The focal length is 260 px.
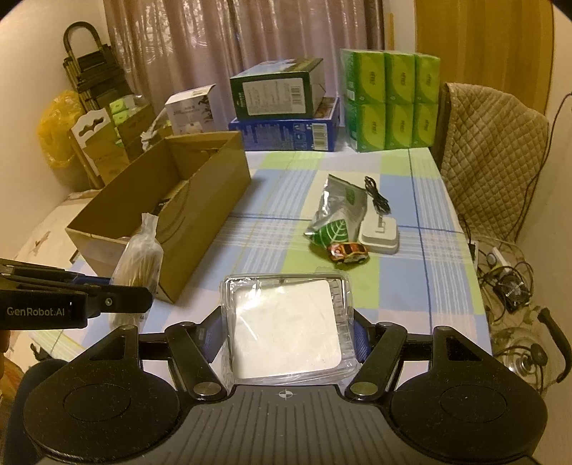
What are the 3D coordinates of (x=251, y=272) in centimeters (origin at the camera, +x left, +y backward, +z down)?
(5.2, -41.6, 3.8)

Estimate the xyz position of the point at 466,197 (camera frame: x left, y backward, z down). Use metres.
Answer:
(-0.600, -0.730, -0.165)

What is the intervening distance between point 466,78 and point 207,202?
0.79m

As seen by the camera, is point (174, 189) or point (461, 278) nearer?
point (461, 278)

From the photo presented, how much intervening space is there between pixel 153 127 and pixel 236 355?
4.703ft

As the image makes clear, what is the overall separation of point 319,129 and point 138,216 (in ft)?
1.56

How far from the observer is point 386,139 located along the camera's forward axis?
620mm

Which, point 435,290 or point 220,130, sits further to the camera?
point 220,130

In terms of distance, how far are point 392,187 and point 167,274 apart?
0.46 m

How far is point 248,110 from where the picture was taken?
0.62 metres

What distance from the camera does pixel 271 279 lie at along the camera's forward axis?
0.446 feet

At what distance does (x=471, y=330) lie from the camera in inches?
11.30

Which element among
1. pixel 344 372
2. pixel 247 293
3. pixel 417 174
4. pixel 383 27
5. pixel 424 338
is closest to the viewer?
pixel 424 338

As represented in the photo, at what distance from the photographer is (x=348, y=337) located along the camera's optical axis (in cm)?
11.5

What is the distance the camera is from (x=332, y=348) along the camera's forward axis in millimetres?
112

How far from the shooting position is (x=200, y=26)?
1.20 meters

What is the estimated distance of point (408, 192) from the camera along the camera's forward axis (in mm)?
509

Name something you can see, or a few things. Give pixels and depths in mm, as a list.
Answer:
- checked desk (411,286): 357 mm
